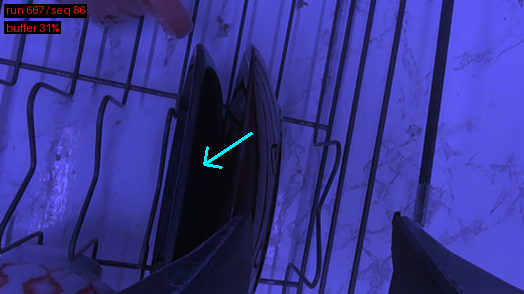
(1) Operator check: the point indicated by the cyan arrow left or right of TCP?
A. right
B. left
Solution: B. left
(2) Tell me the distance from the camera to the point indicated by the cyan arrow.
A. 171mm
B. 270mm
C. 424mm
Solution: A. 171mm
